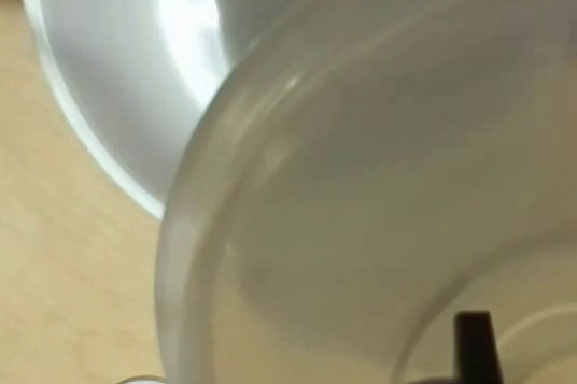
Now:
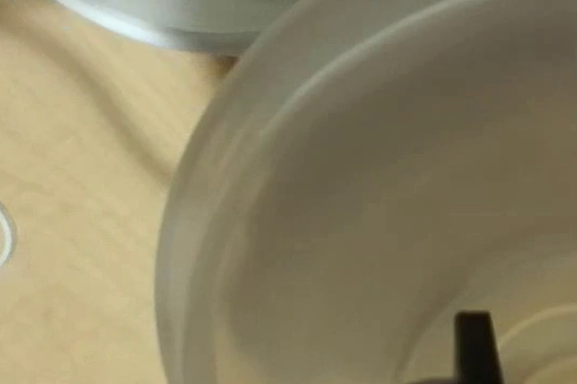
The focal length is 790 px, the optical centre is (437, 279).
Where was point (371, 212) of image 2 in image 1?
out of view
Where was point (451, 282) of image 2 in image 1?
moved
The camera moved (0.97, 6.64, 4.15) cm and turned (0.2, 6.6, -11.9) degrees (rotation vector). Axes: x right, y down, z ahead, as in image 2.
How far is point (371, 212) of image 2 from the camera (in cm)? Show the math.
Same point in image 1: out of view, so can't triangulate
Estimated depth ≈ 16.3 cm
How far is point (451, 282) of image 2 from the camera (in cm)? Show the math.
Same point in image 1: it moved, so can't triangulate
Estimated depth ≈ 17.1 cm
